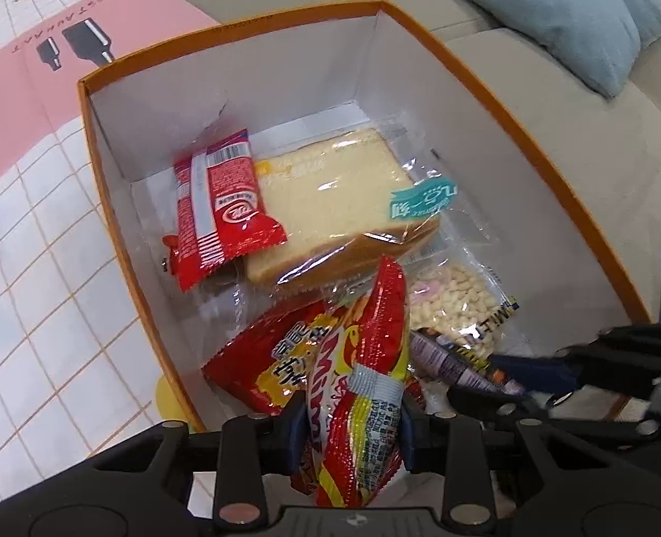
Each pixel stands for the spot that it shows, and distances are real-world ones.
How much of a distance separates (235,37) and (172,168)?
0.114 m

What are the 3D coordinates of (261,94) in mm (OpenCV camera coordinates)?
(-51, -127, 263)

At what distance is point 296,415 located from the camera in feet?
0.362

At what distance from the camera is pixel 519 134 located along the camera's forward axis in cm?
19.4

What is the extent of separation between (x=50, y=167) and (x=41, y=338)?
0.493ft

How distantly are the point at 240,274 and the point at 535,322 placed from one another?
7.70 inches

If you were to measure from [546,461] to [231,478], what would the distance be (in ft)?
0.218

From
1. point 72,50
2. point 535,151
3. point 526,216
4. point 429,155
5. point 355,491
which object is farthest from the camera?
point 72,50

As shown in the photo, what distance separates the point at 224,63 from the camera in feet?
0.718

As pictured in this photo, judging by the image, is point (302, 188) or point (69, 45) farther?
point (69, 45)

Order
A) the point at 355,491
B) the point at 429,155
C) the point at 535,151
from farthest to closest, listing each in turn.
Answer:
1. the point at 429,155
2. the point at 535,151
3. the point at 355,491

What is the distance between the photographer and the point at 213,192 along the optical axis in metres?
0.216

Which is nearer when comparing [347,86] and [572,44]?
[347,86]

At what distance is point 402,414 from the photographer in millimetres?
113

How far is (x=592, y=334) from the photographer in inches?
7.69

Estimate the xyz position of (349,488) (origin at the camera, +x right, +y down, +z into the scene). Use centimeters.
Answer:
(0.5, 6.3, 9.9)

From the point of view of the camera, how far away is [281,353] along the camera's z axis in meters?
0.215

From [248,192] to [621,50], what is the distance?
51.7 centimetres

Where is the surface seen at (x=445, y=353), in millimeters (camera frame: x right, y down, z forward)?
(59, 43, 191)

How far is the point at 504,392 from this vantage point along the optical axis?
0.533 feet

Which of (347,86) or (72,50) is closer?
(347,86)

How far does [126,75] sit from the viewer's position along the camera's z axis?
0.184 meters

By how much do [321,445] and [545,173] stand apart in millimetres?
182
